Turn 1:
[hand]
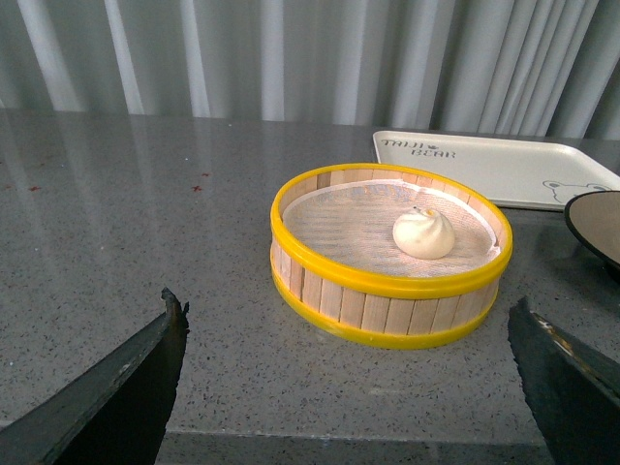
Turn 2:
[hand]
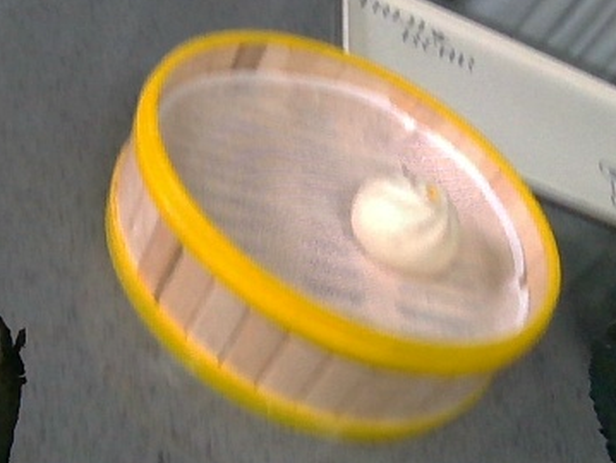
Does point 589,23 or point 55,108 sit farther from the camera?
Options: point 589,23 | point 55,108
point 589,23
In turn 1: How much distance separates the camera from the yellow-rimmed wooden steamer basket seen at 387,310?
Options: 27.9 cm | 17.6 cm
27.9 cm
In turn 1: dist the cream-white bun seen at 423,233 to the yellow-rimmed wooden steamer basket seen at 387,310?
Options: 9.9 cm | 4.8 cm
9.9 cm
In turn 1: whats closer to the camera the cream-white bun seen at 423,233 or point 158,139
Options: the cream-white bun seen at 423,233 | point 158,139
the cream-white bun seen at 423,233
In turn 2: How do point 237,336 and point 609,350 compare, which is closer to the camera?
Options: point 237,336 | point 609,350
point 609,350
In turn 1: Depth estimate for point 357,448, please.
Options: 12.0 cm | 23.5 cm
23.5 cm
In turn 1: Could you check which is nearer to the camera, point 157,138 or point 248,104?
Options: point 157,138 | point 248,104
point 157,138
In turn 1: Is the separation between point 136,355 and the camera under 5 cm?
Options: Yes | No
No
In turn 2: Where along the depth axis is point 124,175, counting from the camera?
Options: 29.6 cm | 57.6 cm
29.6 cm
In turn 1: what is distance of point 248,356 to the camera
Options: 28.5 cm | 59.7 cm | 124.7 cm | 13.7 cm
28.5 cm
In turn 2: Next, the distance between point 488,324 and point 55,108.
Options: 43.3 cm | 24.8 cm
24.8 cm
